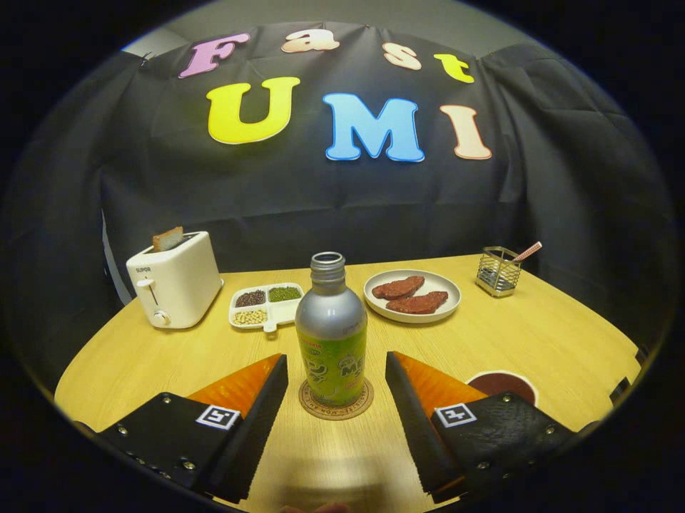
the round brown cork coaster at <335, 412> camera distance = 18.9 centimeters
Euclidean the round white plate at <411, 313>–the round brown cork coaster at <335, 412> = 22.9 centimeters
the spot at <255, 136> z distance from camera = 56.2 centimeters
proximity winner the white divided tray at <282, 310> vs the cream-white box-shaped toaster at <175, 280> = The cream-white box-shaped toaster
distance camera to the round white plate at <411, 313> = 36.8 centimeters
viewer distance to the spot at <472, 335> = 30.4 centimeters
